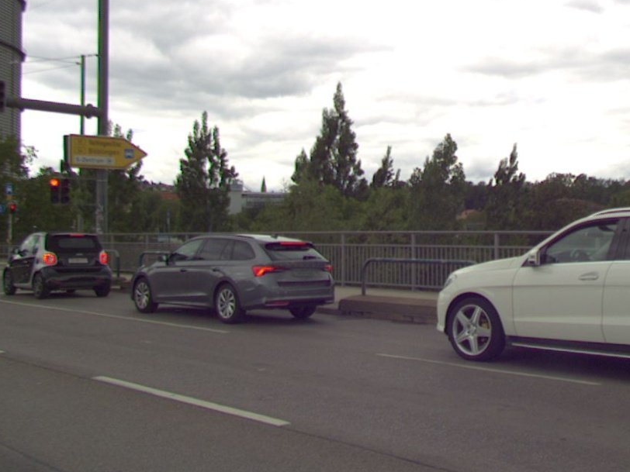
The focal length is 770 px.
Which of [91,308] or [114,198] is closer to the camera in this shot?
[91,308]

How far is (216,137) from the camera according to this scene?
3779 centimetres

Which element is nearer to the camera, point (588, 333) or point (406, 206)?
point (588, 333)

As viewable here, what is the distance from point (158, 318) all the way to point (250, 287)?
2550 mm

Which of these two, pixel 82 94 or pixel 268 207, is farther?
pixel 82 94

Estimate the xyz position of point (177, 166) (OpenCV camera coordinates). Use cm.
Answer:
(-642, -328, 3808)

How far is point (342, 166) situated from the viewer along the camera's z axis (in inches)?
1381

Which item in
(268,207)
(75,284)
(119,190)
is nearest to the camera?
(75,284)

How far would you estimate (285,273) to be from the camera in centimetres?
1274

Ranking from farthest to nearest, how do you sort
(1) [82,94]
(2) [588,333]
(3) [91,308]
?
1. (1) [82,94]
2. (3) [91,308]
3. (2) [588,333]

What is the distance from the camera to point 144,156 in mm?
29353

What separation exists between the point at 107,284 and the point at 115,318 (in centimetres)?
489

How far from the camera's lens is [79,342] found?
36.0 ft

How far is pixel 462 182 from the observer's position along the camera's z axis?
29.5 meters

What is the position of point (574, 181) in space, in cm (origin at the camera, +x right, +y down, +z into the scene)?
(1991, -402, 5733)

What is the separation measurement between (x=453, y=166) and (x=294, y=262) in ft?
58.5

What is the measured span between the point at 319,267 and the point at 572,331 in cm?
582

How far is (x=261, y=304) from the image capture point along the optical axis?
12474 mm

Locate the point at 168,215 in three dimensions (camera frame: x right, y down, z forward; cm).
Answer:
(-714, -105, 4011)

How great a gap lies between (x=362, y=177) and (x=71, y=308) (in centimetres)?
2030

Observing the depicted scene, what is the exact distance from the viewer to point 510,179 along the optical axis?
43.8 meters

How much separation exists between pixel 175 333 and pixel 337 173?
78.3 feet

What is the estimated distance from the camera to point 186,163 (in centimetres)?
3806
